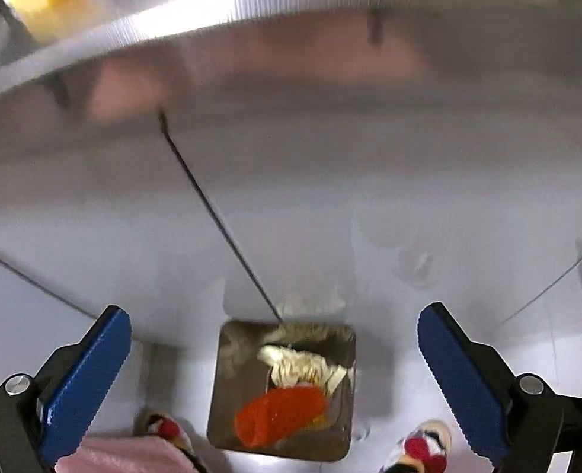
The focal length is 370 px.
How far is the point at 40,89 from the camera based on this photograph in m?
0.12

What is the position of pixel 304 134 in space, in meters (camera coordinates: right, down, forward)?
(0.007, -0.052, 0.184)

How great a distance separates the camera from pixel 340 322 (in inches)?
19.49

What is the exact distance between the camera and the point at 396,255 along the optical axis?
1.012 feet

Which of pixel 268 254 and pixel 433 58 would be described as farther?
pixel 268 254

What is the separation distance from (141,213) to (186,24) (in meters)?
0.19

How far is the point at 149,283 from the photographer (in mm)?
410

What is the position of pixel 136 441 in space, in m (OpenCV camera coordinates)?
(-0.295, 0.411, 0.590)

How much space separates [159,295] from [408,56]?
1.408ft

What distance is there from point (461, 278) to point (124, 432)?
0.76 meters

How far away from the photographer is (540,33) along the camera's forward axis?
0.297 ft

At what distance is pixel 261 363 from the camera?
0.53 meters

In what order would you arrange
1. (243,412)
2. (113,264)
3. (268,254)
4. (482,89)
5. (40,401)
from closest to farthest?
(40,401)
(482,89)
(268,254)
(113,264)
(243,412)

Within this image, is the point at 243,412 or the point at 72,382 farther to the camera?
the point at 243,412

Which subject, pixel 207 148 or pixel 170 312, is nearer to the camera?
pixel 207 148

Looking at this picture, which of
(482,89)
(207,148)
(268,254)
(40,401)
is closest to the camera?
(40,401)

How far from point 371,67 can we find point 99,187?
0.20 meters

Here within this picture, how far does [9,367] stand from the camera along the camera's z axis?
0.40 metres

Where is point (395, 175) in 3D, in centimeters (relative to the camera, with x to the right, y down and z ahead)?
(6.3, -3.6, 20.9)

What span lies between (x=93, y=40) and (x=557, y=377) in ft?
3.33

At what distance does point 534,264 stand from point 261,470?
0.70 meters

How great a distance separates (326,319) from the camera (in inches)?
19.15

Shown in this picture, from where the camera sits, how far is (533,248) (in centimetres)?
29.8
